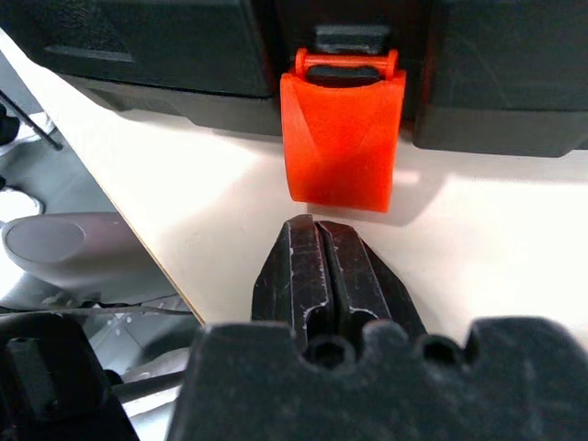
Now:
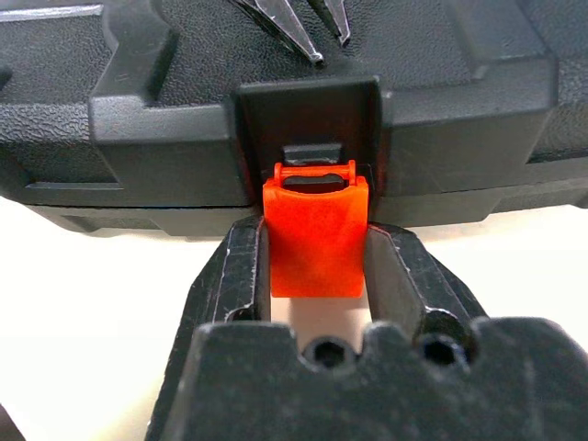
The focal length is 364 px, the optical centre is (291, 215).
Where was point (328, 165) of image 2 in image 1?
[365, 56]
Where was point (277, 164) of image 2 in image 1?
[301, 49]
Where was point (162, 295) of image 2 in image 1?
[183, 186]
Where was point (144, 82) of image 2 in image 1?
out of view
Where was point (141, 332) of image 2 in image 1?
[160, 219]
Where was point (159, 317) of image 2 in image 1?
[178, 207]
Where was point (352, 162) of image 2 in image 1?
[394, 52]
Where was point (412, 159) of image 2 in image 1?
[473, 54]
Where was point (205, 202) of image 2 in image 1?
[221, 87]
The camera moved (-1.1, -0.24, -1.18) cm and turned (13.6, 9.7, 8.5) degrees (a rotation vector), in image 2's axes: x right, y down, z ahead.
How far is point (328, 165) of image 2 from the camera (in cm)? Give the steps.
Same point in image 1: (365, 56)
Lens distortion: small
Corrected for the turn = (365, 56) rotated by (-13.6, -9.7, -8.5) degrees = (283, 148)
Shift in x = 283 - 328 = -45 px
Pixels from centre = 283 - 291 = -8 px
Depth = (focal length · move right - pixels from centre · move ahead) / shift = (364 · (-1.1) - (-8) · (-1.18)) / (-45) = (-400.4 - 9.44) / (-45) = -409.84 / (-45) = 9.1 cm
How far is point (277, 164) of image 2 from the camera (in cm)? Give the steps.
Same point in image 1: (301, 49)
Lens distortion: small
Corrected for the turn = (301, 49) rotated by (-13.6, -9.7, -8.5) degrees = (223, 148)
Shift in x = 223 - 277 = -54 px
Pixels from centre = 223 - 291 = -68 px
Depth = (focal length · move right - pixels from centre · move ahead) / shift = (364 · (-1.1) - (-68) · (-1.18)) / (-54) = (-400.4 - 80.24) / (-54) = -480.64 / (-54) = 8.9 cm
